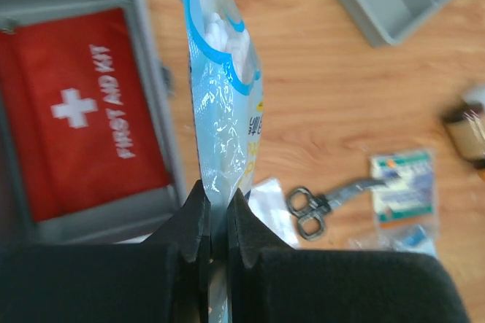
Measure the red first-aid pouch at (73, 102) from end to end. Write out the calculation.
Actual size ≈ 18.5 cm
Edges: (51, 21), (102, 204)
Size in the image = √((102 - 51)² + (204 - 21)²) = 190 px
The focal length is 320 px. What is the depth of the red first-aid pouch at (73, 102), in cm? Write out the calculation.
Distance = focal length · actual size / size in the image = 320 · 18.5 / 190 = 31.2 cm
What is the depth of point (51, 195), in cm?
30.0
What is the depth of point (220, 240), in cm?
10.5
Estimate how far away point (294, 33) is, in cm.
38.2
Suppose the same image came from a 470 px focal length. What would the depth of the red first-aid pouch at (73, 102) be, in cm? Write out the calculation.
Distance = focal length · actual size / size in the image = 470 · 18.5 / 190 = 45.8 cm
